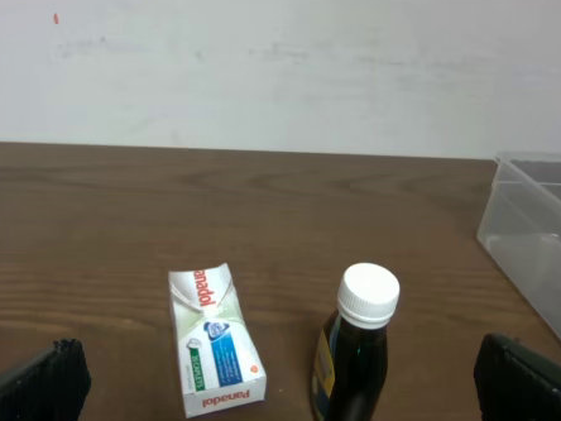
The depth of point (113,86) is 55.0 centimetres.
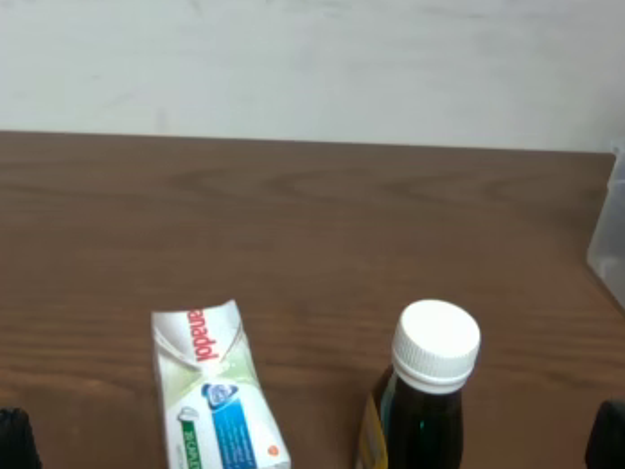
The depth of point (426,17) is 56.1 centimetres.
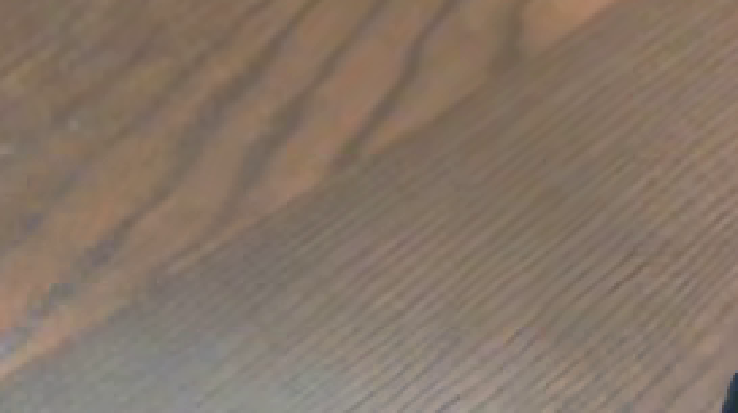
The depth of point (463,381) is 31.3 centimetres.
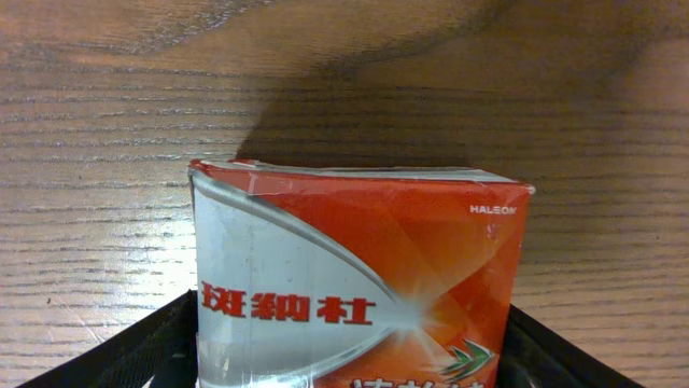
The depth of point (671,349) is 11.9 centimetres.
